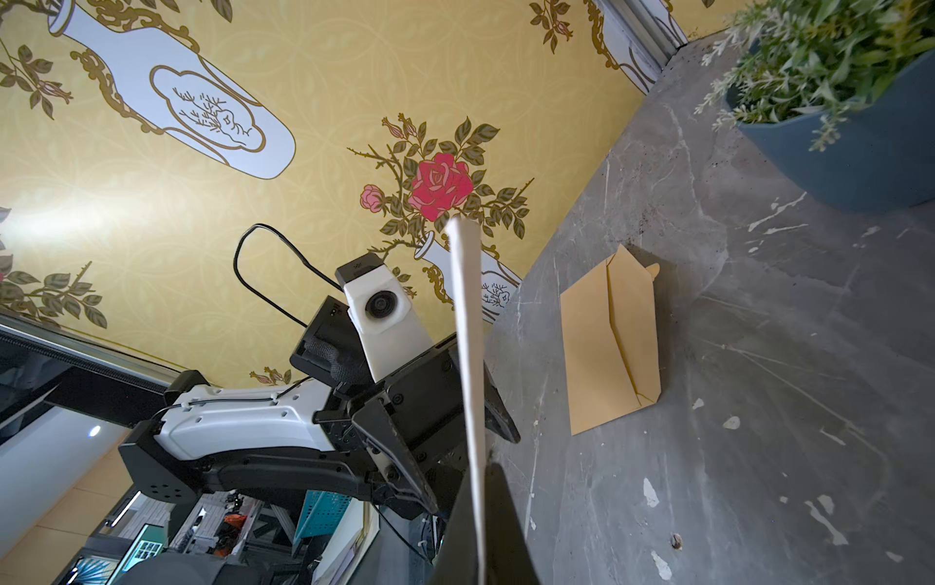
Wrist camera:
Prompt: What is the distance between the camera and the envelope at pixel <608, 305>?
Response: 0.428 m

